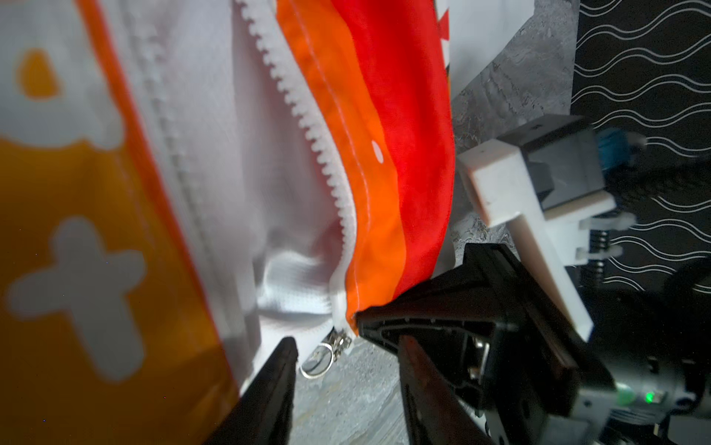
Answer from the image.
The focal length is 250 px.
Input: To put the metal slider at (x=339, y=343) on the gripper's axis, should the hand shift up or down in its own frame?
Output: Down.
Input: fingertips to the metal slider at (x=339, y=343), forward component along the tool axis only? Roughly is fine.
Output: 0.05 m.
